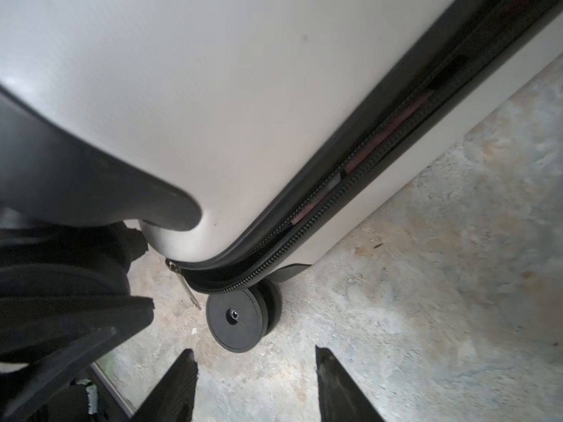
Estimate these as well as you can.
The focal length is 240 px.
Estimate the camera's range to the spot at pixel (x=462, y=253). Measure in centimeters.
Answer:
The camera is 17.6 cm from the spot at pixel (x=462, y=253).
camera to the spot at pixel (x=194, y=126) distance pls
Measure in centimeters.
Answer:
Maybe 6.1 cm.
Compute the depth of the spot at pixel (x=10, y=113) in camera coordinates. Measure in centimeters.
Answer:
The spot at pixel (x=10, y=113) sits about 4.2 cm away.
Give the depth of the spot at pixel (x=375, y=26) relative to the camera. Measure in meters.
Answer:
Close to 0.071 m.
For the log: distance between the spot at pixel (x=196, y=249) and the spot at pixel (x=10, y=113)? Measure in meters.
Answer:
About 0.070 m apart.
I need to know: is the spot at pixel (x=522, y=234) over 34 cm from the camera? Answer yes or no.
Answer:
No.
